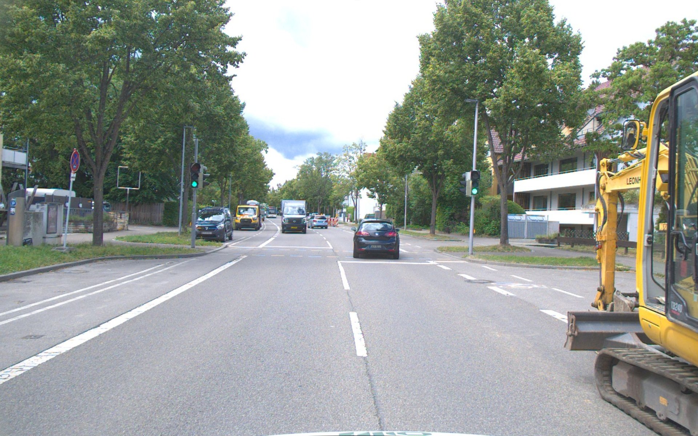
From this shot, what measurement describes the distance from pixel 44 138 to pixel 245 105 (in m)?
17.3

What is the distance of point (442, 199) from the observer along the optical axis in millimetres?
52029

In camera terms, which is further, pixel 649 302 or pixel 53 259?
pixel 53 259

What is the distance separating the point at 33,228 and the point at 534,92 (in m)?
19.1

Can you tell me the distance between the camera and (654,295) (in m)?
4.71

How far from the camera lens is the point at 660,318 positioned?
453 centimetres

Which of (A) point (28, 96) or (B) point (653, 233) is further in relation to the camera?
(A) point (28, 96)

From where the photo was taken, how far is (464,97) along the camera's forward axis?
88.0 ft

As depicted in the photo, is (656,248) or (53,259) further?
(53,259)

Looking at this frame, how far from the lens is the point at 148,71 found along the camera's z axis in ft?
59.5

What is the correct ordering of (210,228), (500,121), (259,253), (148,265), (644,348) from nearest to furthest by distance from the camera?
1. (644,348)
2. (148,265)
3. (259,253)
4. (500,121)
5. (210,228)

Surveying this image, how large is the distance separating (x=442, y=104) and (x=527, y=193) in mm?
31754

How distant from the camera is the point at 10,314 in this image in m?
8.70

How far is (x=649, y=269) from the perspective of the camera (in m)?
4.73

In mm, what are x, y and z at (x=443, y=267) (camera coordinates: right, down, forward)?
(2806, 1609, 18607)

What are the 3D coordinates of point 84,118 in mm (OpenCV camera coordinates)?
(-9714, -3285, 21139)

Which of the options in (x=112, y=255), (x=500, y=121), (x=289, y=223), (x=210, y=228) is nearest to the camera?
(x=112, y=255)

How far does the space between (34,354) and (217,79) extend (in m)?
14.5

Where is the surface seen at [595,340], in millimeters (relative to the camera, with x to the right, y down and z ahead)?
(2369, 1184, 5775)

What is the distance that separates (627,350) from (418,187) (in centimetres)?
4877

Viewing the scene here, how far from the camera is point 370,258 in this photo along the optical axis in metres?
21.5

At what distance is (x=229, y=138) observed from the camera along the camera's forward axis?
116ft

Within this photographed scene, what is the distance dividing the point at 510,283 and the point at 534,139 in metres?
16.4
